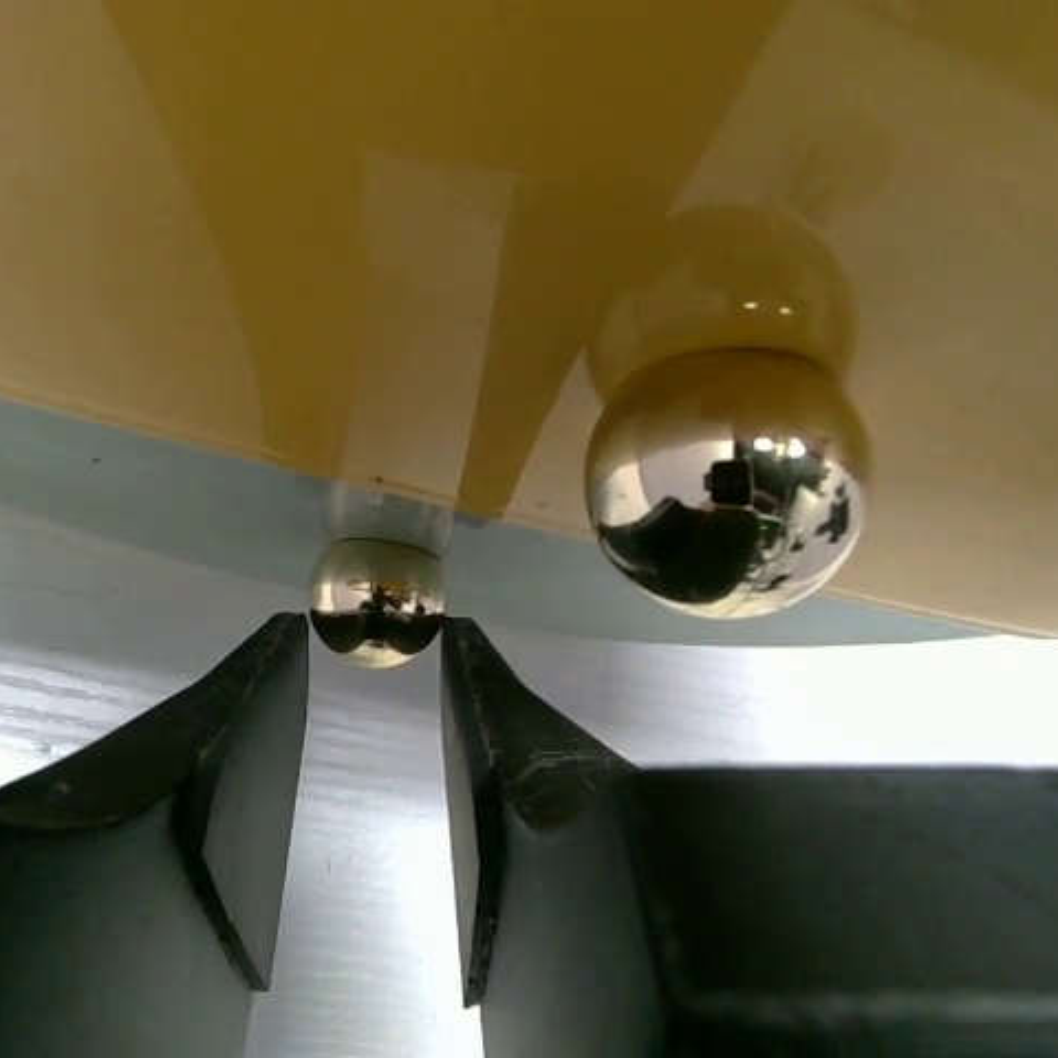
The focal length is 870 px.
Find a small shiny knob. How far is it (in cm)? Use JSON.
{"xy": [378, 589], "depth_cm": 13.5}
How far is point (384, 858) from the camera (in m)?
0.193
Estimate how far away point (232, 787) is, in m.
0.090
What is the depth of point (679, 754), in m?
0.228
